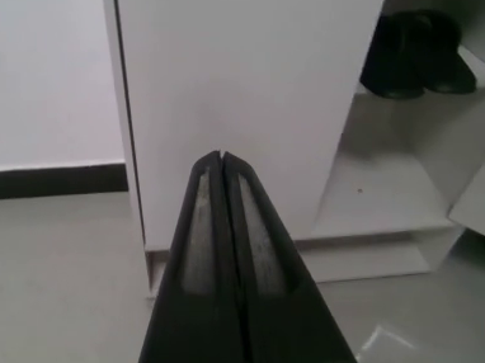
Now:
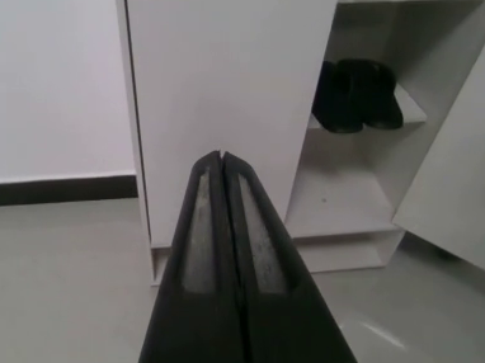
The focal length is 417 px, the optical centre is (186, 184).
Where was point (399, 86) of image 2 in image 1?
[462, 44]
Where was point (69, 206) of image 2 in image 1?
[48, 201]
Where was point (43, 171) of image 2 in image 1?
[16, 159]
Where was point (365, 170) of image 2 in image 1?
[407, 155]
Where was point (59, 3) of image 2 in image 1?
out of view
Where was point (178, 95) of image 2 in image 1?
[180, 34]
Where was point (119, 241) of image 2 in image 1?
[108, 243]
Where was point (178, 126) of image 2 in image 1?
[180, 82]
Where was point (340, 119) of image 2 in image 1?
[394, 82]
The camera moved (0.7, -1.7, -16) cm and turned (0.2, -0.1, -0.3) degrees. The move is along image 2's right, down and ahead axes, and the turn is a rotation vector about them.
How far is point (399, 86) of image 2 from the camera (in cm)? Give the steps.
Match in image 1: (462, 44)
Lens distortion: small
With the camera's turn undone = (462, 44) rotated by (-0.2, 0.1, 0.3) degrees = (463, 47)
Shift in x = 463 - 399 = 64 px
Pixels from centre = 463 - 186 = 277 px
Depth = (focal length * move right - pixels from centre * move ahead) / shift = (417 * 0.7 - 277 * (-16)) / 64 = (291.9 - (-4432)) / 64 = 4723.9 / 64 = 73.8 cm
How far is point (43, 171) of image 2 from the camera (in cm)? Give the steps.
Match in image 1: (16, 159)
Lens distortion: small
With the camera's turn undone = (16, 159) rotated by (-0.2, 0.1, 0.3) degrees = (17, 160)
Shift in x = 17 - 43 = -26 px
Pixels from centre = 17 - 186 = -169 px
Depth = (focal length * move right - pixels from centre * move ahead) / shift = (417 * 0.7 - (-169) * (-16)) / (-26) = (291.9 - 2704) / (-26) = -2412.1 / (-26) = 92.8 cm
